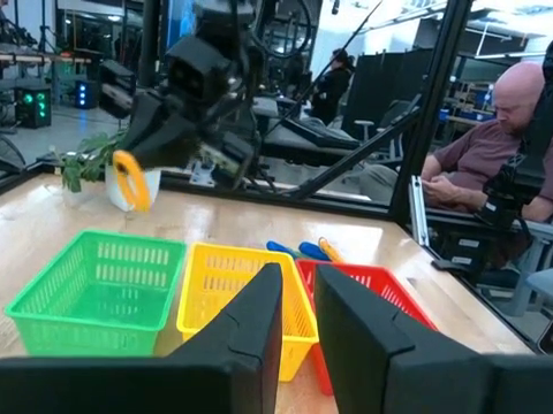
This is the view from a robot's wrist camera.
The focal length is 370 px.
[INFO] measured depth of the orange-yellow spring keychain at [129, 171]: 14 in.
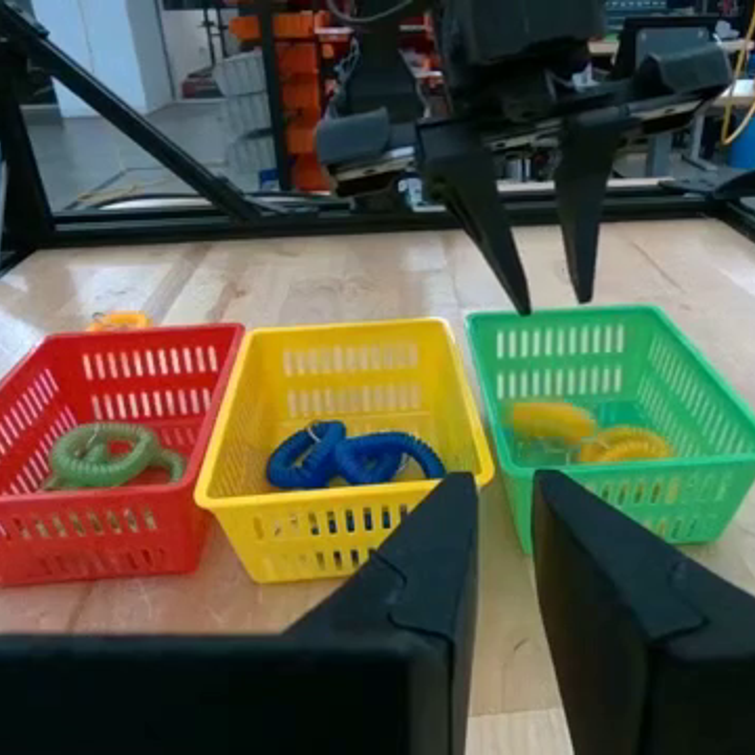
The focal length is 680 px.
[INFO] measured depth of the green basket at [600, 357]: 15 in.
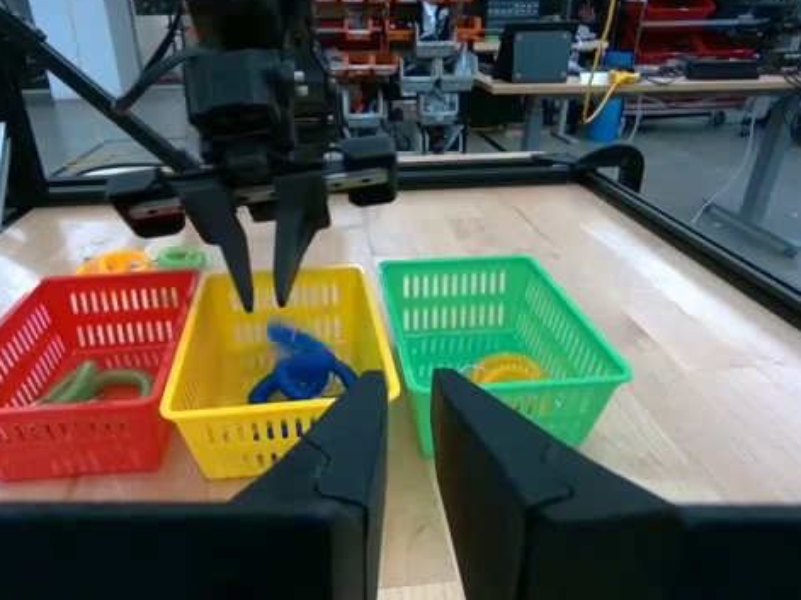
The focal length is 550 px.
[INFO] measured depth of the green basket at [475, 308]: 16 in.
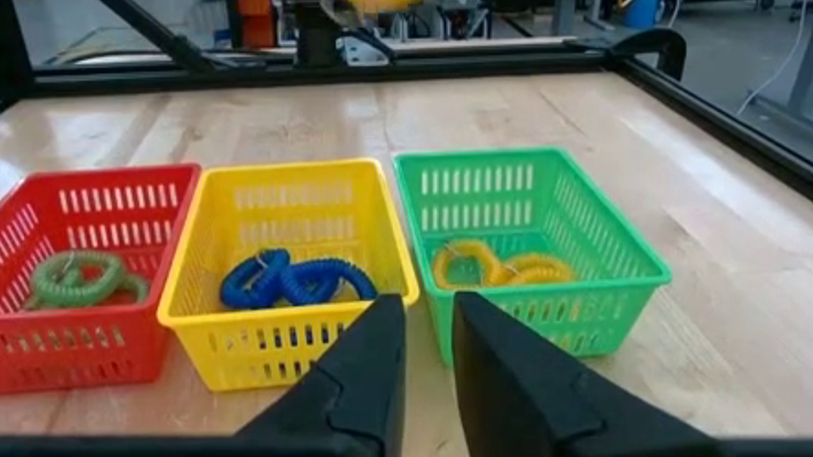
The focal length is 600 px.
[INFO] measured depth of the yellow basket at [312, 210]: 15 in.
